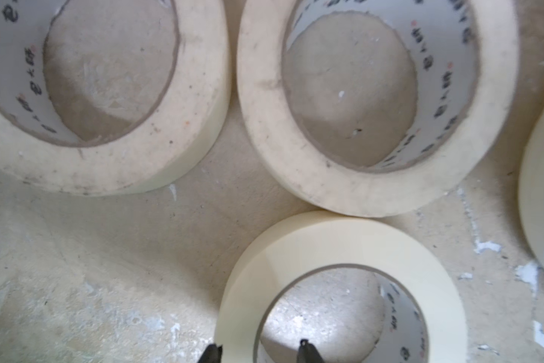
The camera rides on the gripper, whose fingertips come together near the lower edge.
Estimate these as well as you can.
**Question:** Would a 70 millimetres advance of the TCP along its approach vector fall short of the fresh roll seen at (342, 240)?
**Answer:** nope

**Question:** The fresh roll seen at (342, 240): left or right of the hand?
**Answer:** right

